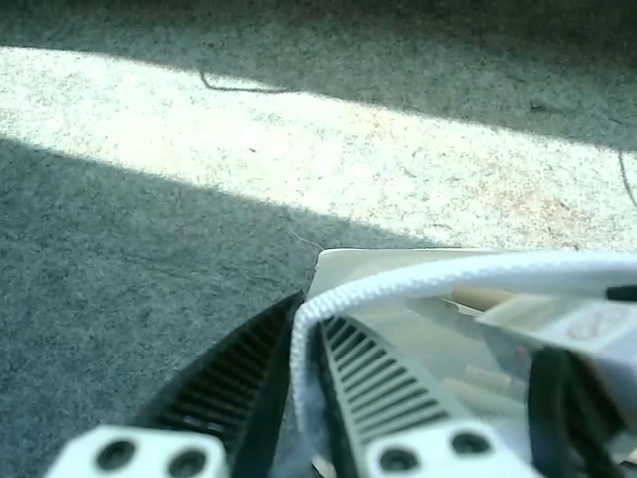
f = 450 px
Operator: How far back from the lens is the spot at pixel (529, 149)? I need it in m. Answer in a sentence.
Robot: I'd say 0.314m.
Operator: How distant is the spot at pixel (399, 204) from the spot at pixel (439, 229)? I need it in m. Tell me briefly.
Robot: Around 0.031m, point to point.
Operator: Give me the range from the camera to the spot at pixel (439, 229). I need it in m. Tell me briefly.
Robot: 0.303m.
